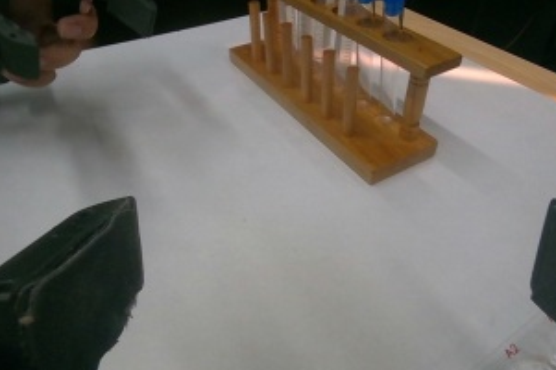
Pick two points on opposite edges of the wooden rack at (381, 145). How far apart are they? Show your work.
True size ≈ 9.5 cm
Edges: (313, 132), (361, 18)
Apparent size = √((361 − 313)² + (132 − 18)²) = 124 px
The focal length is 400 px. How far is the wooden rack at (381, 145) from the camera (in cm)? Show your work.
Depth = focal length × true size / apparent size = 400 × 9.5 / 124 = 30.6 cm
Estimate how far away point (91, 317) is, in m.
0.068
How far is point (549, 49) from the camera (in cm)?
145.5
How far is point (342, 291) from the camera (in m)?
0.232
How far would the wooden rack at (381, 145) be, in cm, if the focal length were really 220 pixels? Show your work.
Depth = focal length × true size / apparent size = 220 × 9.5 / 124 = 16.9 cm
